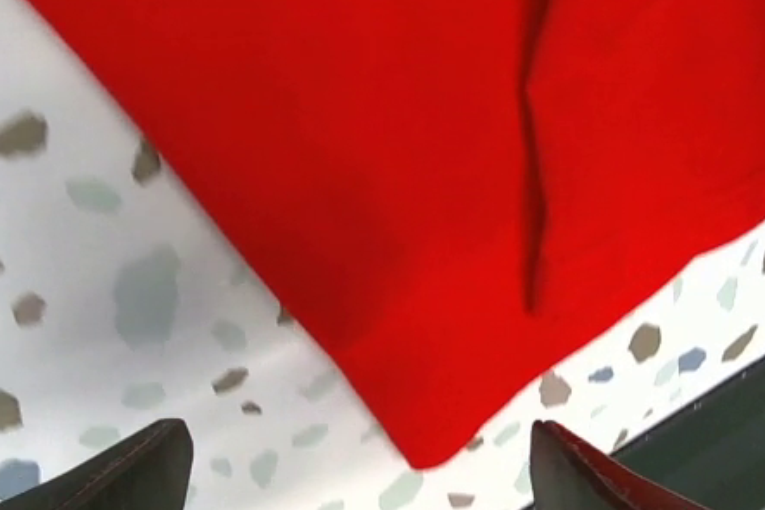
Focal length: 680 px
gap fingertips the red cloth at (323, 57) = 8 centimeters
